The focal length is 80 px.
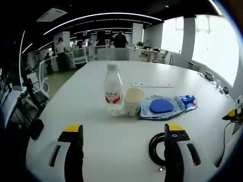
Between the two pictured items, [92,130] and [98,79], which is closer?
[92,130]

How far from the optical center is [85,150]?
15.1 cm

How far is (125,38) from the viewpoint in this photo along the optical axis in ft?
7.14

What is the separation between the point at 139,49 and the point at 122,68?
2.66 m

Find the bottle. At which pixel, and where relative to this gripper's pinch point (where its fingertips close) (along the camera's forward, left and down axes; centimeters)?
(113, 94), offset (8.5, 2.5, -4.0)

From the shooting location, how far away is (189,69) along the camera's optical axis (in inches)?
37.95

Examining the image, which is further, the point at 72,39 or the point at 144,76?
the point at 72,39

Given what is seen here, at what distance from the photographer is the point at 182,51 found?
7.251ft

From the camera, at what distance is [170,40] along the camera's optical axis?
2.82 meters

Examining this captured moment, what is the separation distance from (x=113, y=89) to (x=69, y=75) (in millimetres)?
2957

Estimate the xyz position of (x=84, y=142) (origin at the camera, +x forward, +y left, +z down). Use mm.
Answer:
(171, 113, 151)

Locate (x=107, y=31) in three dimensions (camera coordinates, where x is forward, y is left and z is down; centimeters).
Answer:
(253.3, 66.4, -236.6)

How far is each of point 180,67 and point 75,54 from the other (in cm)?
265.6

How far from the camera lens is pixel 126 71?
628mm

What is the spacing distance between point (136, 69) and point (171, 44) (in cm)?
361.1

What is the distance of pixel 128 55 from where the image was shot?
3.297ft

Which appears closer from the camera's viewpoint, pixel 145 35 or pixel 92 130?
pixel 92 130

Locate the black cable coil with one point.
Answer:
[156,148]

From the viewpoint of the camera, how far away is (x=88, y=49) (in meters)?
4.10
